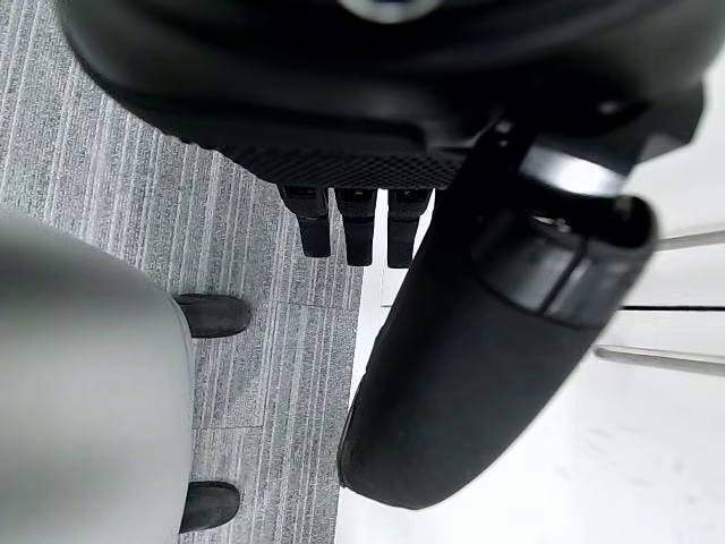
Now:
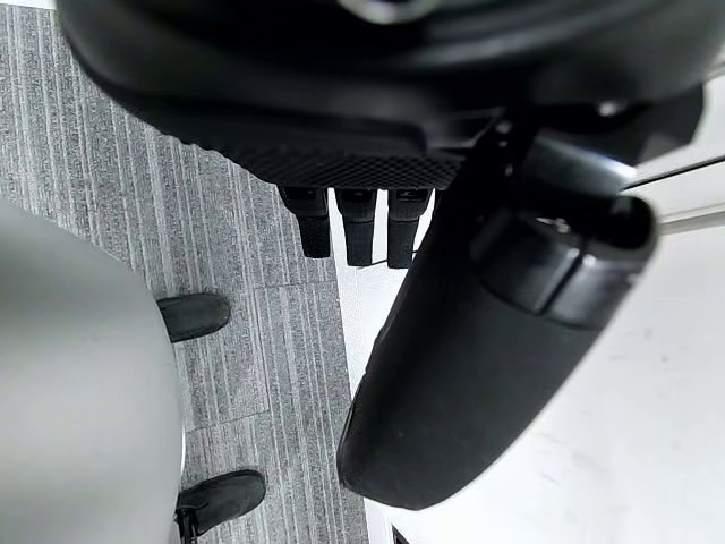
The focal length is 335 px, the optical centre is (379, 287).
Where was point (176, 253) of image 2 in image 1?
[214, 253]
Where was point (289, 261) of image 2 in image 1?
[318, 282]
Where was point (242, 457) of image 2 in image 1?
[224, 468]
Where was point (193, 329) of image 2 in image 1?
[211, 328]
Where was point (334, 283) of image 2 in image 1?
[355, 313]
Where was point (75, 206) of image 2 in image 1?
[134, 190]
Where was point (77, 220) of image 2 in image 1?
[132, 203]
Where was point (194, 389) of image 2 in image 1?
[196, 388]
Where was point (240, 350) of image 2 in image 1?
[249, 359]
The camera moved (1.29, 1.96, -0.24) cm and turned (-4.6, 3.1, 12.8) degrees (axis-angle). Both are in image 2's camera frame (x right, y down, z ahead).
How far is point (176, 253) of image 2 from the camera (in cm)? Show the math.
In image 1: (214, 253)
Lens distortion: small
Corrected for the turn = (214, 253) rotated by (4.6, -3.1, -12.8) degrees = (183, 265)
Parallax in y = 265 - 253 = 12 px
Pixels from centre = 265 - 287 = -22 px
Depth = (focal length * move down - pixels from centre * move ahead) / parallax = (335 * 1.96 - (-22) * (-0.24)) / 12 = (656.6 - 5.28) / 12 = 651.32 / 12 = 54.3 cm
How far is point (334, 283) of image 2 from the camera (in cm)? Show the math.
In image 1: (355, 313)
Lens distortion: small
Corrected for the turn = (355, 313) rotated by (4.6, -3.1, -12.8) degrees = (340, 293)
Parallax in y = 293 - 283 = 10 px
Pixels from centre = 293 - 287 = 6 px
Depth = (focal length * move down - pixels from centre * move ahead) / parallax = (335 * 1.96 - 6 * (-0.24)) / 10 = (656.6 - (-1.44)) / 10 = 658.04 / 10 = 65.8 cm
